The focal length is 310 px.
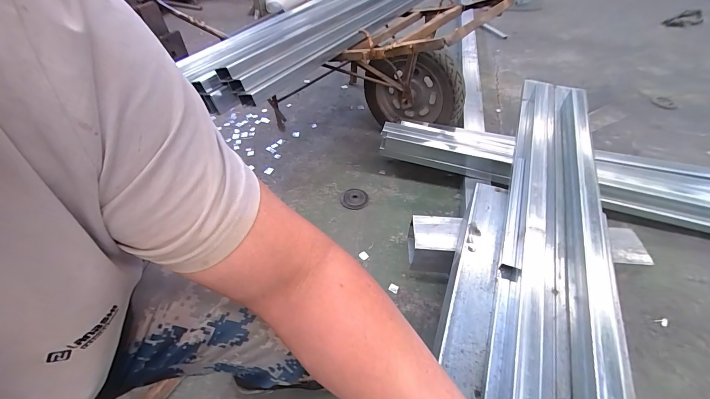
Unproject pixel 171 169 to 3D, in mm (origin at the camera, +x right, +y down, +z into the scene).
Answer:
(-104, -17, 175)

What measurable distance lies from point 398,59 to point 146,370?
990 millimetres

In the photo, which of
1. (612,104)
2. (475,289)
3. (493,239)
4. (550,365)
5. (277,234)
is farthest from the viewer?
(612,104)

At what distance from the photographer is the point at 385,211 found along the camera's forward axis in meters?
0.989

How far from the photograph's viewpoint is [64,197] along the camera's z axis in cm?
14.8

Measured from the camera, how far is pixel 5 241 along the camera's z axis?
0.144 m

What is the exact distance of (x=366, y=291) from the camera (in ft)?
0.859

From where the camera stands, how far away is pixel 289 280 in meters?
0.248

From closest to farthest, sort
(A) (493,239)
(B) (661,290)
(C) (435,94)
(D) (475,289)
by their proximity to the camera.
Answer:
(D) (475,289) → (A) (493,239) → (B) (661,290) → (C) (435,94)

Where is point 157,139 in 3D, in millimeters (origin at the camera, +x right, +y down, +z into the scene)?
(-106, -32, 166)

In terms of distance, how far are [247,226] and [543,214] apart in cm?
46.0

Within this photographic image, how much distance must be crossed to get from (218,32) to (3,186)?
1.154 metres

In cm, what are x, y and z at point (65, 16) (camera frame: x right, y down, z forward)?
(-11.8, -7.4, 12.6)

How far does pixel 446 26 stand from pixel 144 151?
3.550 ft

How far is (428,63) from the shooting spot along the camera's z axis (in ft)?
3.196

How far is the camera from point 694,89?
4.519 ft

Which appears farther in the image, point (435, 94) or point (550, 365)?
point (435, 94)

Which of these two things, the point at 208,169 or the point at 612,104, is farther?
the point at 612,104

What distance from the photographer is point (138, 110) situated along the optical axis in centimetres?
15.6

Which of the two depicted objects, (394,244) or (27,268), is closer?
(27,268)

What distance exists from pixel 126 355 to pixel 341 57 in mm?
814

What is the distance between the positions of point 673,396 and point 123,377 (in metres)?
0.955

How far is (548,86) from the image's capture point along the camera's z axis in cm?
80.1
